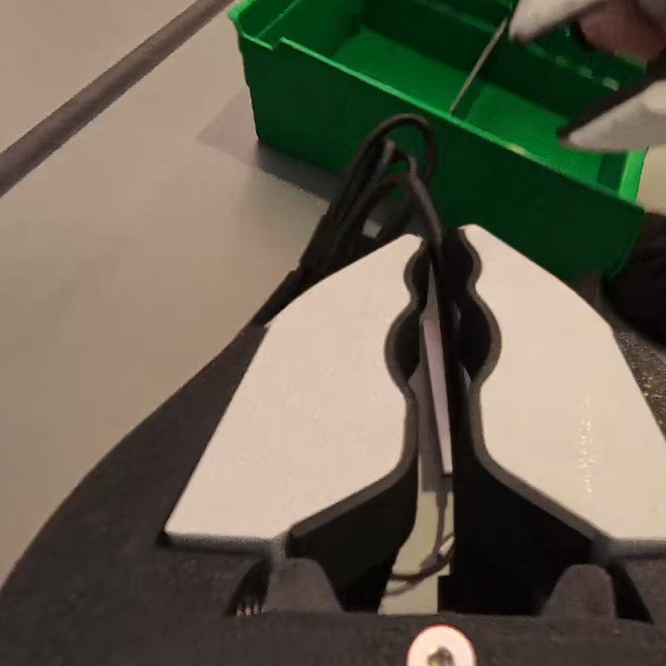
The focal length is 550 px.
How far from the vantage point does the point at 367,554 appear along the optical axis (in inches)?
2.98

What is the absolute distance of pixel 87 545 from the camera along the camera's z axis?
0.237ft

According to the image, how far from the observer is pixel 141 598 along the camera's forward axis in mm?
66

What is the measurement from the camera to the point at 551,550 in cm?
6.5

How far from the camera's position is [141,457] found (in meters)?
0.081

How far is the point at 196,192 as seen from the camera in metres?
0.399

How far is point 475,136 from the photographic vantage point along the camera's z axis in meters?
0.312
